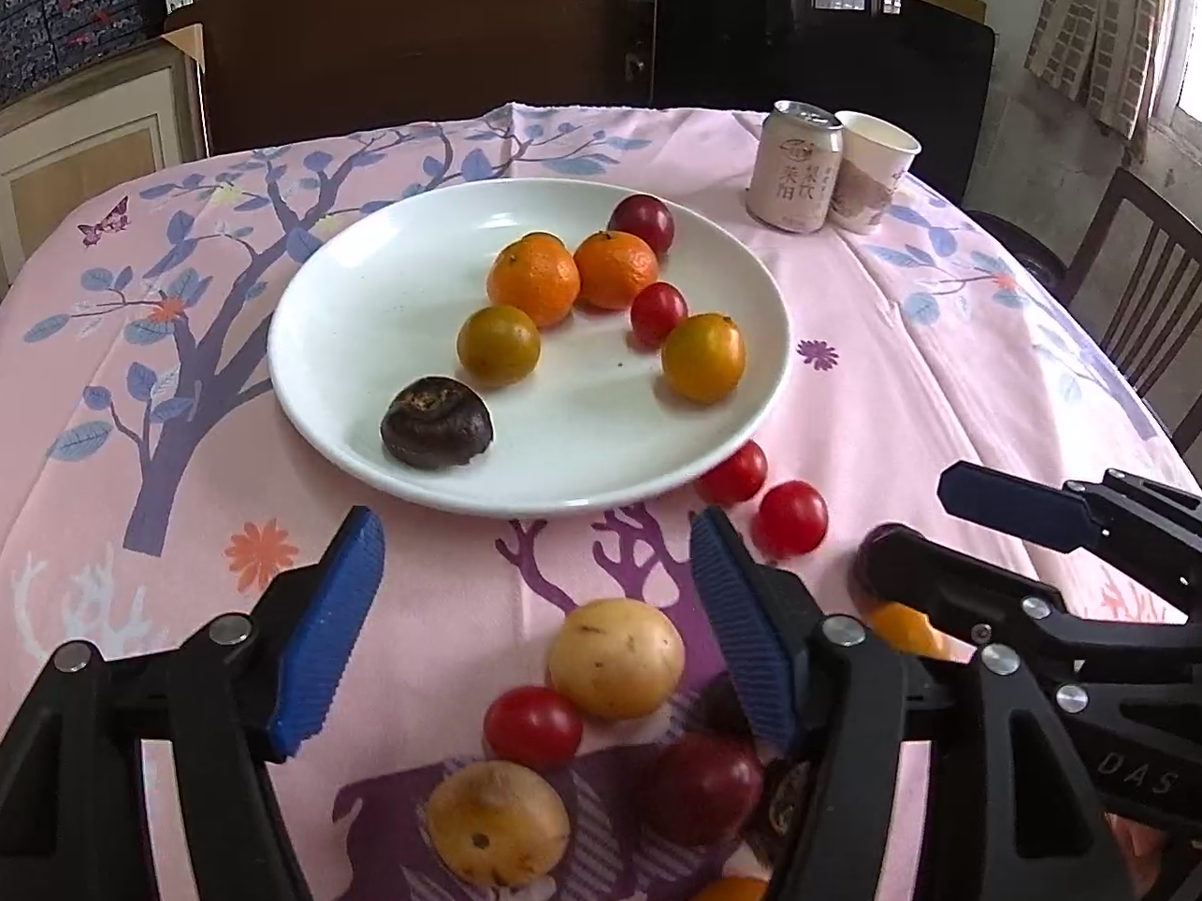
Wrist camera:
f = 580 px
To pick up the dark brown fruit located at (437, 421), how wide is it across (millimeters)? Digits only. 44
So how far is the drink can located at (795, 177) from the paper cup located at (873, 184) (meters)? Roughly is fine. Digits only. 0.07
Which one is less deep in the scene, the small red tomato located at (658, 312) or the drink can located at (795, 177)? small red tomato
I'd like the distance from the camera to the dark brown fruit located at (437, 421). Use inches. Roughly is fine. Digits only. 9
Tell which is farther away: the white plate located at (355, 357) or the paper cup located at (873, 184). paper cup
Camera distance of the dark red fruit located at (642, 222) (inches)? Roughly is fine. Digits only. 12
